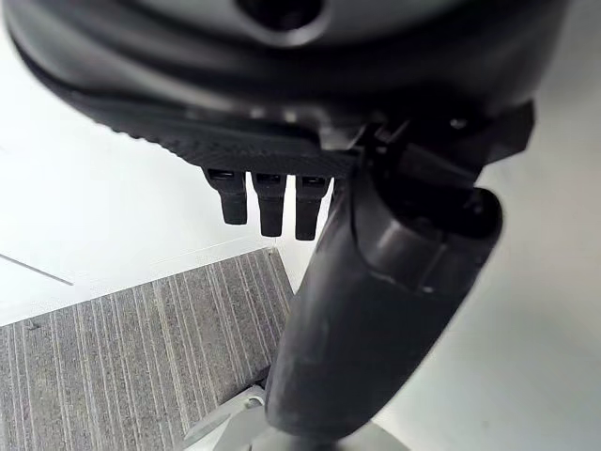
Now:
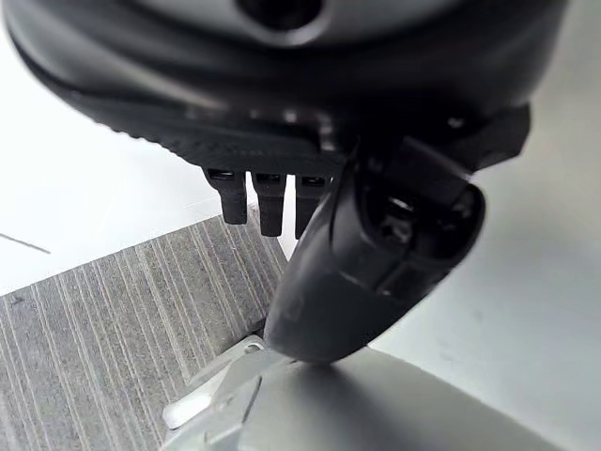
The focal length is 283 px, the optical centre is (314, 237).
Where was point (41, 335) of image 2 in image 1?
[51, 364]
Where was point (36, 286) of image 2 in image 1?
[54, 313]
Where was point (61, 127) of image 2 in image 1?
[105, 177]
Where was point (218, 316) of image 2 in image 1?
[223, 359]
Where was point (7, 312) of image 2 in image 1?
[23, 337]
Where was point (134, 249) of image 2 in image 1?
[152, 284]
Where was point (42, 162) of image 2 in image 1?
[83, 205]
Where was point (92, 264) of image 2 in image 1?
[110, 296]
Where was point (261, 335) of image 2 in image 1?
[264, 387]
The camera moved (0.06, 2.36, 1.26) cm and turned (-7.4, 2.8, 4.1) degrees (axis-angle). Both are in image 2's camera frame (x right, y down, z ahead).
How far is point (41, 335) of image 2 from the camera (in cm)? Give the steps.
Same point in image 1: (51, 364)
Lens distortion: small
Without the rotation = (51, 364) rotated by (7.4, -2.8, -4.1) degrees = (48, 345)
Shift in y = 345 - 335 = 10 px
Pixels from centre = 345 - 237 = 108 px
Depth = (focal length * move down - pixels from centre * move ahead) / shift = (283 * 2.36 - 108 * 1.26) / 10 = (667.88 - 136.08) / 10 = 531.8 / 10 = 53.2 cm
